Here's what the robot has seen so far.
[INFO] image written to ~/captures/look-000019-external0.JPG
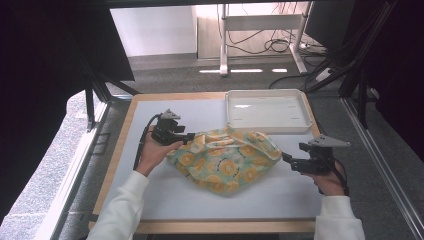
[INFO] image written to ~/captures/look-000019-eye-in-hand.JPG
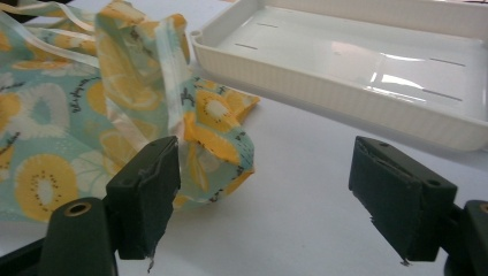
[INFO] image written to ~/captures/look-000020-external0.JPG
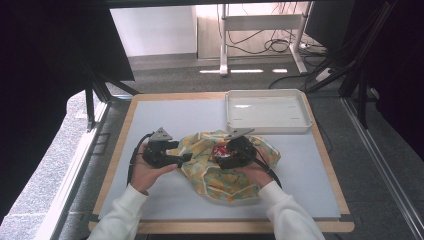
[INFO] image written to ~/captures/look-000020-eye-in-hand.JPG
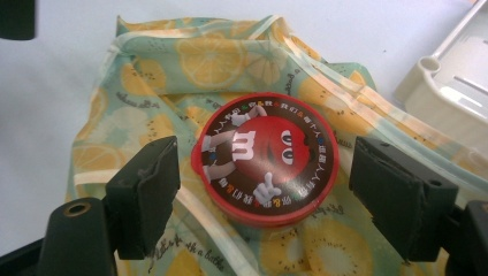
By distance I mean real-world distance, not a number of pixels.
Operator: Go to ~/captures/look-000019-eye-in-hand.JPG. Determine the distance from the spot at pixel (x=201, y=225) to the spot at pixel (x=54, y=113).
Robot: about 13.2 centimetres
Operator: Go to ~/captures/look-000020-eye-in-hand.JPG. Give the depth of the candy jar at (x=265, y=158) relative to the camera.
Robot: about 11.0 centimetres
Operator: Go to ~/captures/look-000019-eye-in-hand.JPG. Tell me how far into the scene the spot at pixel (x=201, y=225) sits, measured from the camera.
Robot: about 19.7 centimetres
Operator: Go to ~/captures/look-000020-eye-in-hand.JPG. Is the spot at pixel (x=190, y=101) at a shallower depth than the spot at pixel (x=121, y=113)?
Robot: no
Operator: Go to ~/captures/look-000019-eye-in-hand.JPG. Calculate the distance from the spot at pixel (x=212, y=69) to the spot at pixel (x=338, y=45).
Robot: about 17.0 centimetres
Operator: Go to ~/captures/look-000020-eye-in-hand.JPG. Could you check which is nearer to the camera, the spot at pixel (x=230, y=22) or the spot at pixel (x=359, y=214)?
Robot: the spot at pixel (x=359, y=214)
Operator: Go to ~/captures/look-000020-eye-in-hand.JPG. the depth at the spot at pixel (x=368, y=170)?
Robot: about 8.5 centimetres
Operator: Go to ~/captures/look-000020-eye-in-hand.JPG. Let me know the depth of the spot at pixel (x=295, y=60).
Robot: about 15.4 centimetres
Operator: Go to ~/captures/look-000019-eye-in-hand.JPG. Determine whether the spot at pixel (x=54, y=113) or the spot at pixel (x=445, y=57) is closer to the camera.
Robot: the spot at pixel (x=54, y=113)
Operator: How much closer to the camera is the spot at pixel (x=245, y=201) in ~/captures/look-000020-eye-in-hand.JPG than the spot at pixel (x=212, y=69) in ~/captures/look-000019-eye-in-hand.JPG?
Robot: 20.3 centimetres
